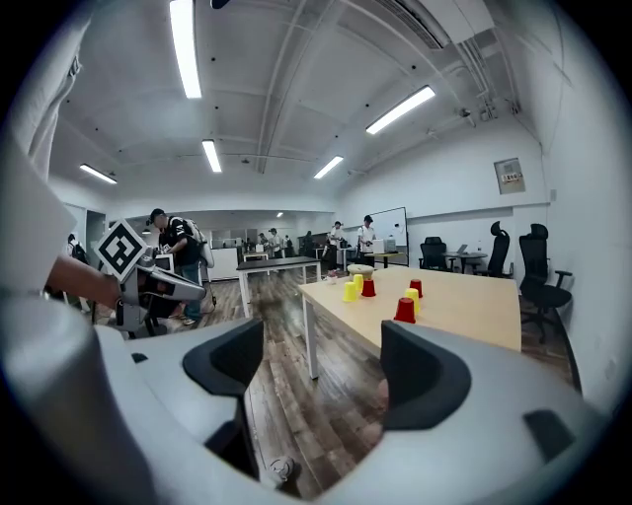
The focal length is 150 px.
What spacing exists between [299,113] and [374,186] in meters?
2.708

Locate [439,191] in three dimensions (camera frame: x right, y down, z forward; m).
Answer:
(2.336, -1.137, 2.373)

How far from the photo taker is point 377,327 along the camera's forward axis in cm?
41.7

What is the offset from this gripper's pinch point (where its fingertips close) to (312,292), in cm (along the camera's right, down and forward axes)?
(-4.1, 18.3, 69.0)

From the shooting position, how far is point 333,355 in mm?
1180

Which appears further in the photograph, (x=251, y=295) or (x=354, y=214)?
(x=354, y=214)

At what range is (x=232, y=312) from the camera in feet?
6.695

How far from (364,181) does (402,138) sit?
5.878 feet

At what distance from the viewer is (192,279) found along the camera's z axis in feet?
5.467

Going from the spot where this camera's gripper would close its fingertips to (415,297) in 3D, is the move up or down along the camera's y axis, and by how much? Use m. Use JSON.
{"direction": "down", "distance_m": 0.127}

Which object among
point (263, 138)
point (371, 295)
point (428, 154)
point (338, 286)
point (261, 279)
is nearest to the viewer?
point (371, 295)

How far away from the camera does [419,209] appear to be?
2.850 meters

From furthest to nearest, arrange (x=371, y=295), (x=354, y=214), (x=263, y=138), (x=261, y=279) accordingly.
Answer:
(x=354, y=214) > (x=261, y=279) > (x=263, y=138) > (x=371, y=295)

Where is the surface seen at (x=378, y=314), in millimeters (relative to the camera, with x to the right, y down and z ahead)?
(211, 239, 504)

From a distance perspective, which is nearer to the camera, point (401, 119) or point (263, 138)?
point (401, 119)

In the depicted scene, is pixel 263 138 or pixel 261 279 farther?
pixel 261 279

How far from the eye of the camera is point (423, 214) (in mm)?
2780

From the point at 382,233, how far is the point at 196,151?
5254 mm

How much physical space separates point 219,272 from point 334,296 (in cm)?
437.6

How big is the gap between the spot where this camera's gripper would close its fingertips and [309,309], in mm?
854

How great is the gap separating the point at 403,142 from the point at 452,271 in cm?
279.6

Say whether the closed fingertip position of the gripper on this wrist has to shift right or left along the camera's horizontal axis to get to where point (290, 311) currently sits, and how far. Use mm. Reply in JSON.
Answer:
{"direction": "left", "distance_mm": 453}

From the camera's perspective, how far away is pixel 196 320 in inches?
64.25

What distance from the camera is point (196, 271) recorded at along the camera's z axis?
171.5 cm

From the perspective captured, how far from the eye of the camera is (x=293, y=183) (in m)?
4.842

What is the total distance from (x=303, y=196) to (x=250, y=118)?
3.010 meters

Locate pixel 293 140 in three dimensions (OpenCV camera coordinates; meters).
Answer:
(-0.654, -2.588, 3.046)
